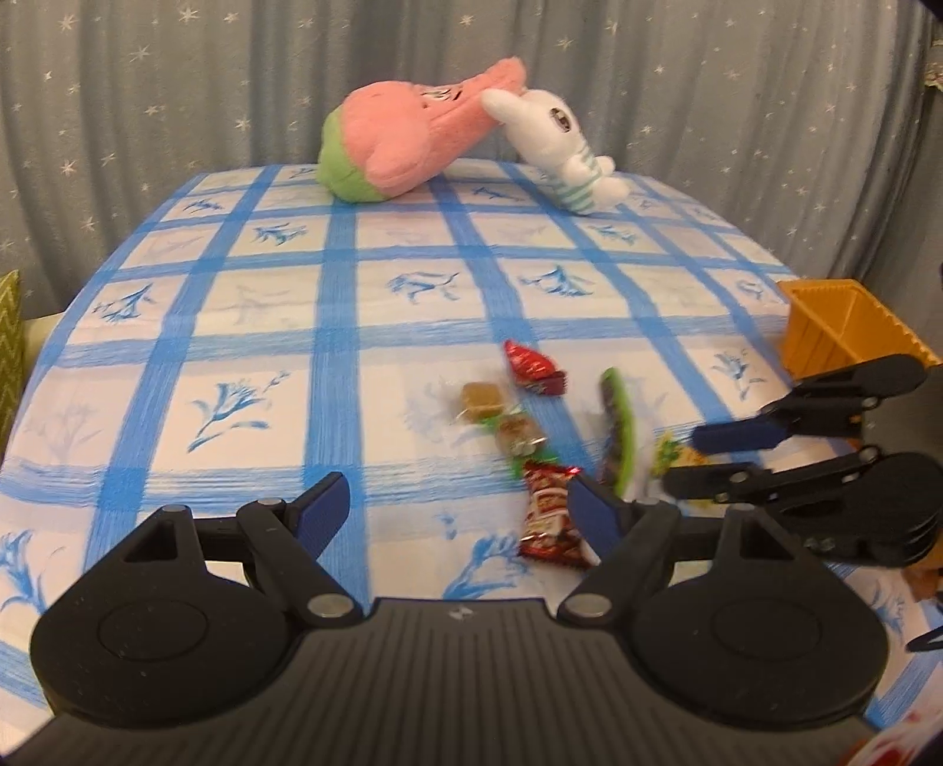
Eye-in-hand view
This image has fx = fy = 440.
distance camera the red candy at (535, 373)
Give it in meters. Roughly 0.238 meters from the viewpoint.
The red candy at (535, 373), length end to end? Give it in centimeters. I make the red candy at (535, 373) about 3.5 centimeters.
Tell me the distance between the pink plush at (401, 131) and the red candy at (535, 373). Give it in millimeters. 280 millimeters or so.
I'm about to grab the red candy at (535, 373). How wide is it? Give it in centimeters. My estimate is 2.1 centimeters.
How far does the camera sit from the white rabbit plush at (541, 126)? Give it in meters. Its depth is about 0.384 meters.
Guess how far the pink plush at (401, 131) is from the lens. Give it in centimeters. Somewhere near 37.0 centimeters.
